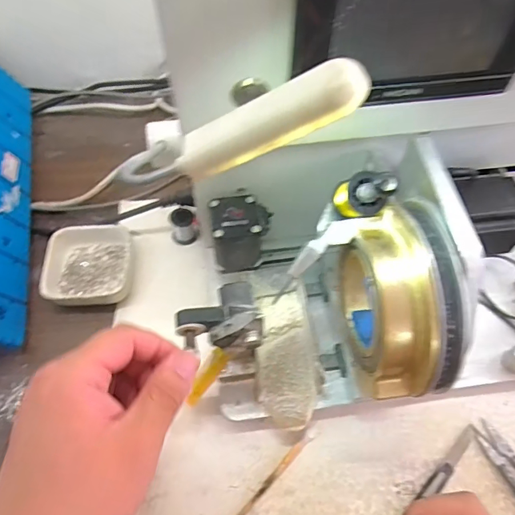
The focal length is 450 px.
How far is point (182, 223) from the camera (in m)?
0.465
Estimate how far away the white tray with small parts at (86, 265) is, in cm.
45.6
